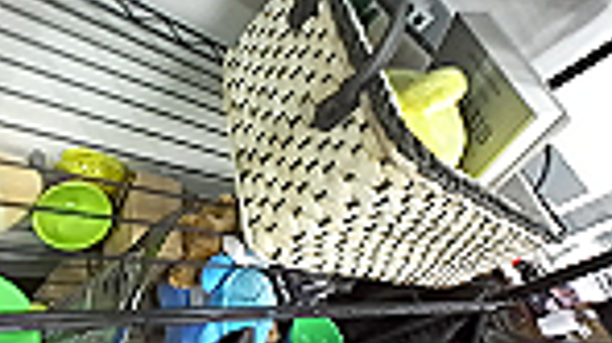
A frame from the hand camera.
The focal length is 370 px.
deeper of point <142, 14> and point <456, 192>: Point <142, 14>.
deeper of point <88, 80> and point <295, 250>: Point <88, 80>.
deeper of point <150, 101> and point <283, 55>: Point <150, 101>.
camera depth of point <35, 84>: 526 mm.
